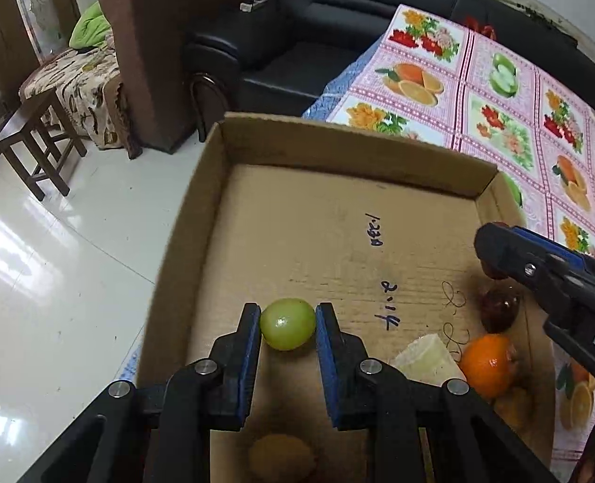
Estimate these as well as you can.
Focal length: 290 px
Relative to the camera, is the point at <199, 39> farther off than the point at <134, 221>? No
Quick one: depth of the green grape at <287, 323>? 12.0cm
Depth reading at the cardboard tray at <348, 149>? 17.9cm
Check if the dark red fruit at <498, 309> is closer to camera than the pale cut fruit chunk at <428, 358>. No
